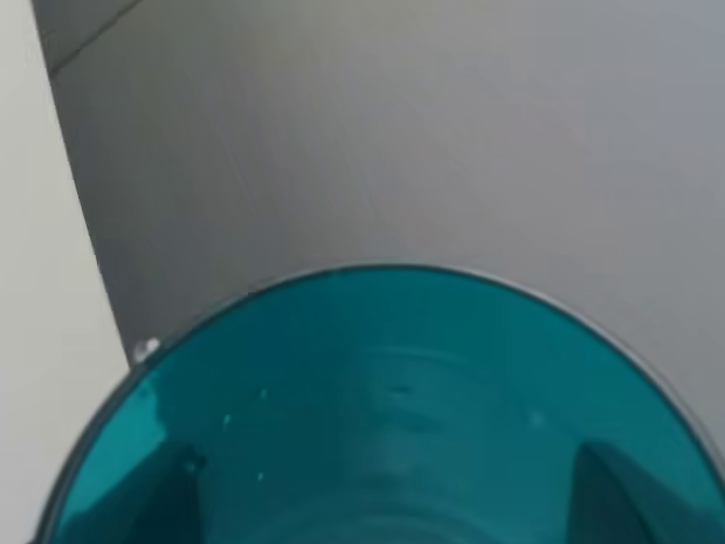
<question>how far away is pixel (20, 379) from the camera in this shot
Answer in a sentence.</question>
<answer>I'd say 27.4 cm.</answer>
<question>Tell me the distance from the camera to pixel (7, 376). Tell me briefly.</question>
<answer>Somewhere near 27.1 cm.</answer>
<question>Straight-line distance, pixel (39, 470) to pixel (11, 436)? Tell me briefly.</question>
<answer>Just about 1.7 cm.</answer>
